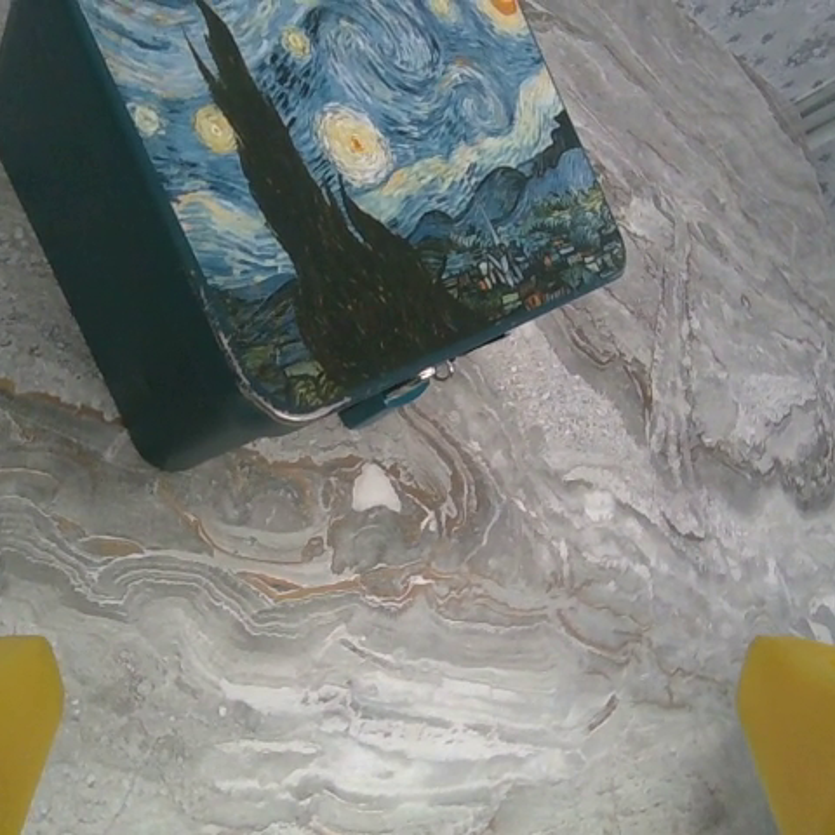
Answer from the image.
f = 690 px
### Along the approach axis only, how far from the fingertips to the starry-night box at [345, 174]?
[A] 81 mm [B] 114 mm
B

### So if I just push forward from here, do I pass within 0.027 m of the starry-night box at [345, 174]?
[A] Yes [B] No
B

